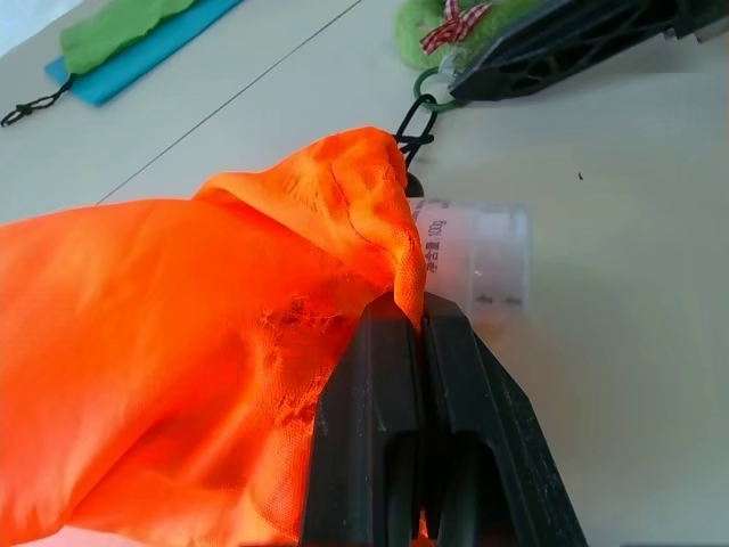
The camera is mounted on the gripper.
Input: If you measured straight from the spot at (22,293) to the spot at (546,51) with a ruler, what would you get (inches)? Number only.
Output: 7.5
Input: Can you tell how far the spot at (546,51) is from the camera (inches)? Number only.
Output: 6.5
Input: How far back from the lens is the spot at (232,96) (inches)? Number only.
Output: 10.3
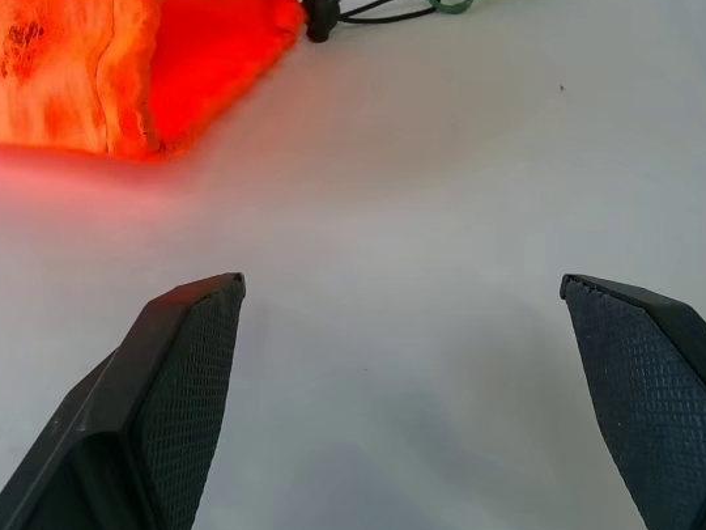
Input: If you measured straight from the spot at (72,42) to the spot at (415,272) with a ruler, what would you get (inches)? Number only.
Output: 4.7
Input: Can you tell how far the spot at (415,272) is from the camera (inches)? Number only.
Output: 5.3
Input: How far back from the lens is the spot at (628,318) (inches)? Number only.
Output: 3.2
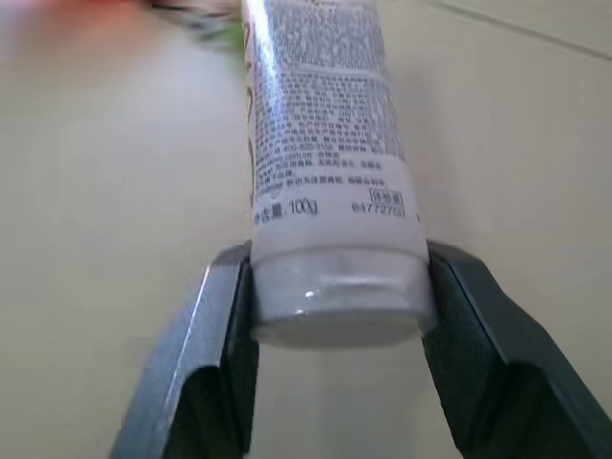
Input: If you measured straight from the spot at (372,308) to the spot at (337,41) with a ruler, what would you get (inches)? Number only.
Output: 3.2
Input: Can you tell how far the spot at (409,226) is from the camera (inches)? Number only.
Output: 3.2
Input: How far back from the lens is the spot at (206,324) (inches)? Number only.
Output: 2.5
